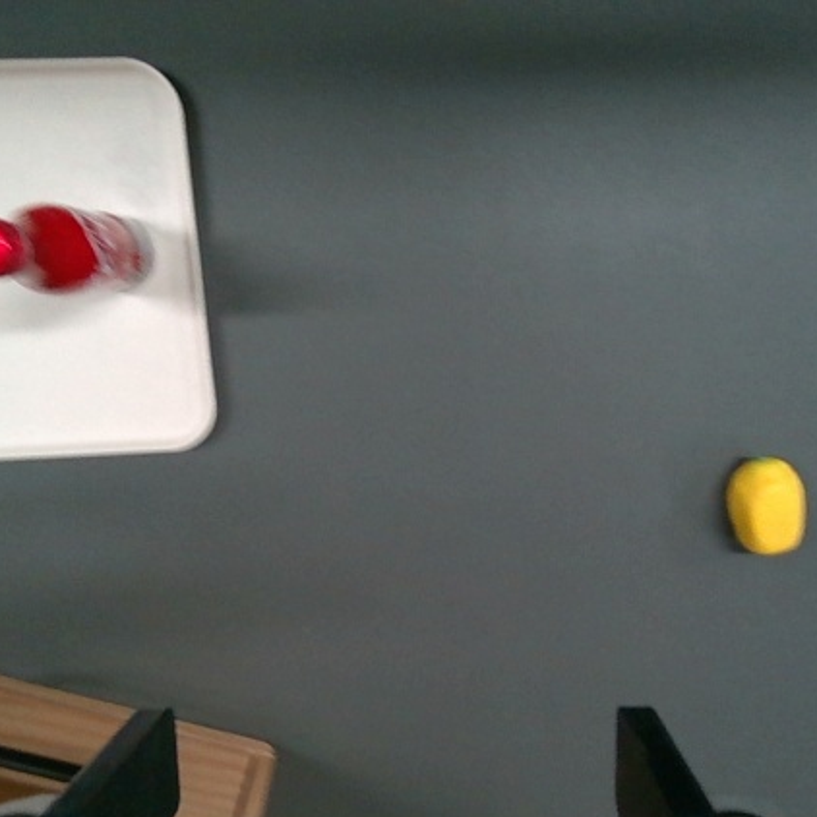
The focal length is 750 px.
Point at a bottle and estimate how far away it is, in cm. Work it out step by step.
Pixel: (59, 250)
Opposite edges: (50, 206), (50, 291)
Apparent size = 291 - 206 = 85 px
Physical size ≈ 4.5 cm
Depth = focal length · physical size / apparent size = 750 · 4.5 / 85 = 39.7 cm
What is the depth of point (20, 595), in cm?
58.5
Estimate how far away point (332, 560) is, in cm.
59.9
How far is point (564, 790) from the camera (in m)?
0.68
